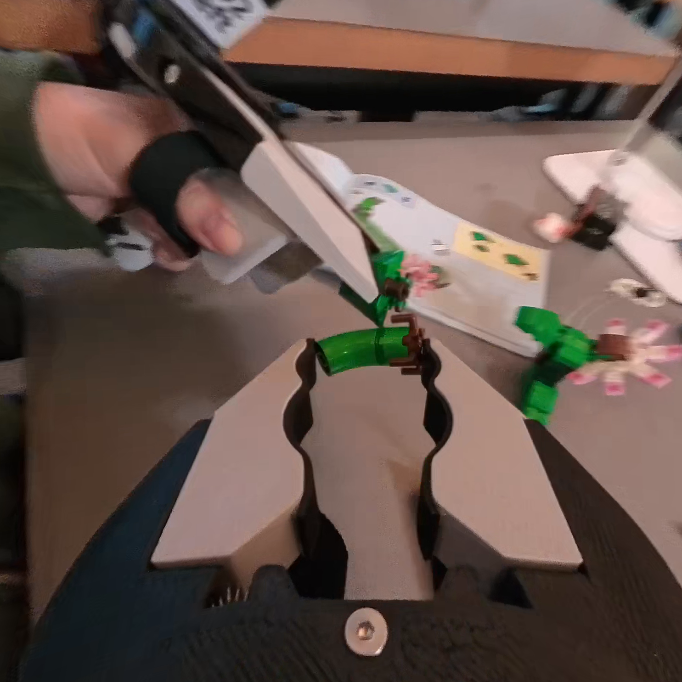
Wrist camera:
Prompt: Is the distance from the camera to the desk @ [167, 411] greater than the distance to the curved green stem @ [358, 352]?
Response: yes

Prompt: Which of point [423, 312] or point [200, 154] is the shorter distance from the camera? Tell me briefly.
Response: Of point [423, 312] and point [200, 154], the shallower in depth is point [200, 154].

Prompt: Give the range difference of point [600, 101] relative to point [257, 530]. Tell me briefly.
Response: Taking point [257, 530] as the reference, point [600, 101] is farther away by 65.7 cm.

Prompt: What's the depth of point [484, 16] in this frame? Tell me briefly.
Response: In camera coordinates, point [484, 16] has a depth of 42.6 cm.

Prompt: Compared to point [217, 584], how much farther from the lens is point [646, 23]? Tell me briefly.
Response: From the viewpoint, point [646, 23] is farther than point [217, 584] by approximately 163.4 cm.

